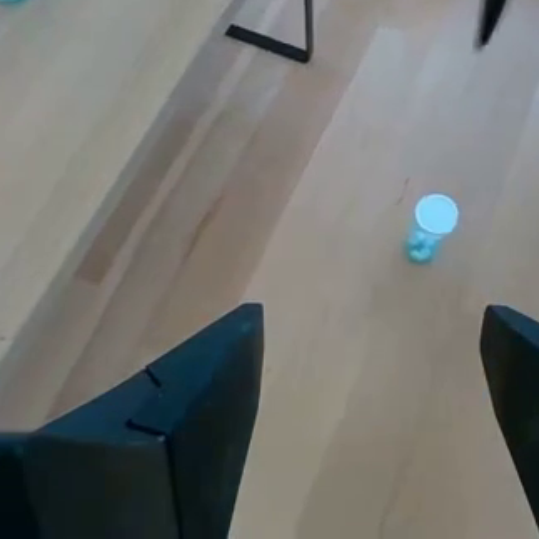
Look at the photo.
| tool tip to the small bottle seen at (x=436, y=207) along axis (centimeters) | 22.4 |
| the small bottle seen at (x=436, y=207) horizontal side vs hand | right |
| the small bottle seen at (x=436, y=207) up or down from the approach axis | down |
